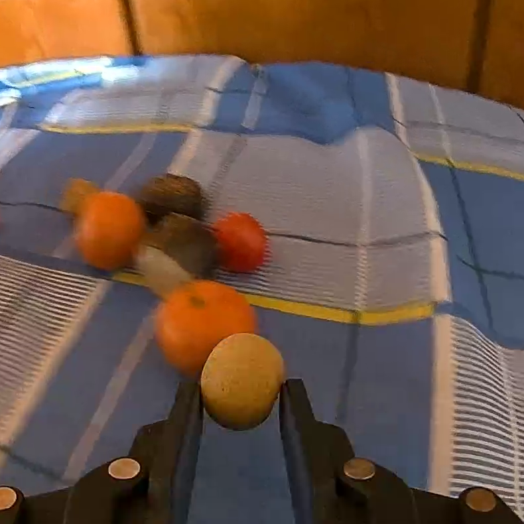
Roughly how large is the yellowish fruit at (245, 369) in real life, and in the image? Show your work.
Actual size ≈ 2.8 cm
Edges: (222, 425), (259, 336)
Size in the image = √((259 − 222)² + (425 − 336)²) = 96 px
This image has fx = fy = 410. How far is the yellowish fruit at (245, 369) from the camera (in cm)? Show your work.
Depth = focal length × actual size / size in the image = 410 × 2.8 / 96 = 12.0 cm
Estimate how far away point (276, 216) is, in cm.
23.2
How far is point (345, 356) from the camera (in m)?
0.166
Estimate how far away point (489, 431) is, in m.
0.127
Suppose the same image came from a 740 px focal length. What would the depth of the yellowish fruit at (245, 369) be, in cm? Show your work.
Depth = focal length × actual size / size in the image = 740 × 2.8 / 96 = 21.6 cm
